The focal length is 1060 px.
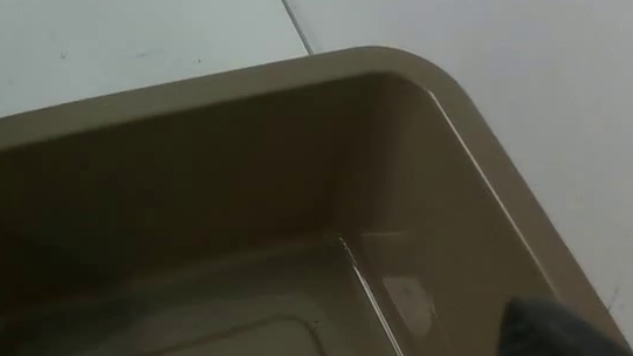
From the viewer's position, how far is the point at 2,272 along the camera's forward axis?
1.337ft

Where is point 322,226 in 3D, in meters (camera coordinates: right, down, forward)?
(0.002, 0.022, 0.479)

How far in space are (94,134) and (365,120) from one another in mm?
115

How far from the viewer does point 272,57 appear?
55.7 centimetres

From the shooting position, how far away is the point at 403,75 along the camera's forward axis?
0.42 m

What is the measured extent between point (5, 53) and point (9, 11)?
30 millimetres

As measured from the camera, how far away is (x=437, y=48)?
1.468 ft

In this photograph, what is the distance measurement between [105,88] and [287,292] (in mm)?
143

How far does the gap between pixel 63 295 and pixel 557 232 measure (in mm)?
195

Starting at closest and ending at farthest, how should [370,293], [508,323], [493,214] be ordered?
[508,323], [493,214], [370,293]

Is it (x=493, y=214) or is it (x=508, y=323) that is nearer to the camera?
(x=508, y=323)

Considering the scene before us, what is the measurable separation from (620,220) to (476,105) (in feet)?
0.27

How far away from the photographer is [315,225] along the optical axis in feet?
1.57

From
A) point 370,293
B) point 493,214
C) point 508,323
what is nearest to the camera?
point 508,323

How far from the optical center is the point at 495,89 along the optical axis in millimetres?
418

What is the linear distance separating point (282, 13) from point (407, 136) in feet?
0.58

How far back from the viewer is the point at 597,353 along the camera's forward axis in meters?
0.11

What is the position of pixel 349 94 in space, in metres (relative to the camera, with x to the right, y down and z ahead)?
(0.013, -0.033, 0.424)

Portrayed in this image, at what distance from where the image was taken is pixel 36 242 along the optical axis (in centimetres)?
40.6

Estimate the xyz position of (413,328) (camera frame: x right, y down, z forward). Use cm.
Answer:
(3.9, 6.2, 45.6)

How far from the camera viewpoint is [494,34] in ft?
1.34

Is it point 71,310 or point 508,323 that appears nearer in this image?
point 508,323
